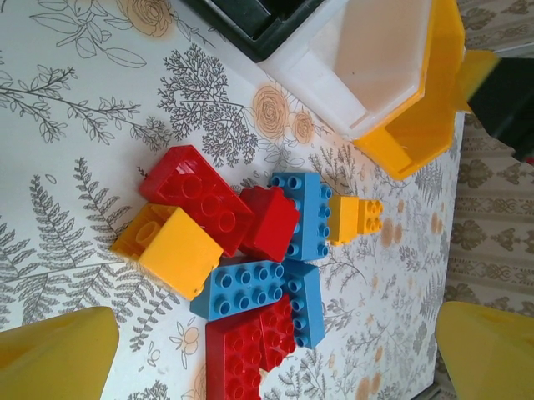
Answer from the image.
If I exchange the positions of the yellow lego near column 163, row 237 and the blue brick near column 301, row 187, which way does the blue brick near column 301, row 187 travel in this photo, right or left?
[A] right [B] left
B

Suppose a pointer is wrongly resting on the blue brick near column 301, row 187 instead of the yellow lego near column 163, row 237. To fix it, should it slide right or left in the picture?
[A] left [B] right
A

